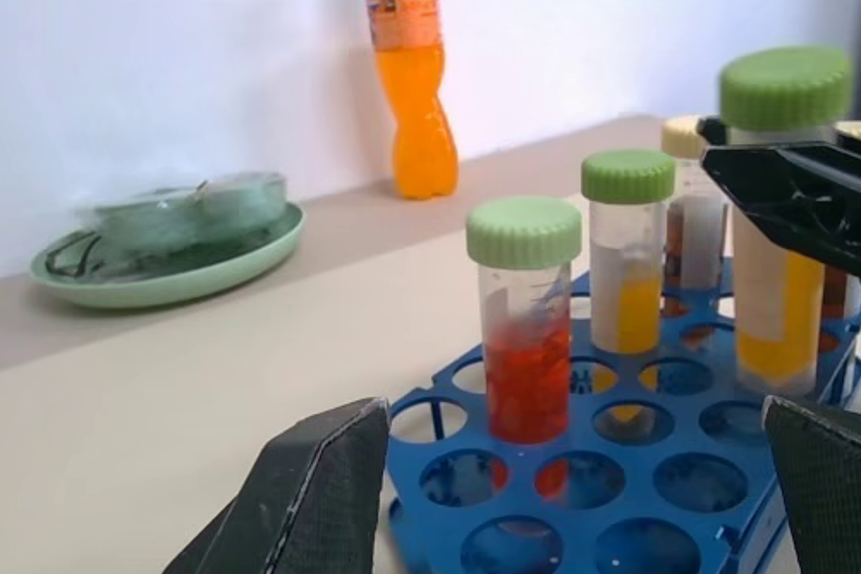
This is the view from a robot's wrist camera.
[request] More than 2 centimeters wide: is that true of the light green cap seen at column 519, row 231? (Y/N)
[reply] Y
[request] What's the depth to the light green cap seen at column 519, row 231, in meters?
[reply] 0.187 meters
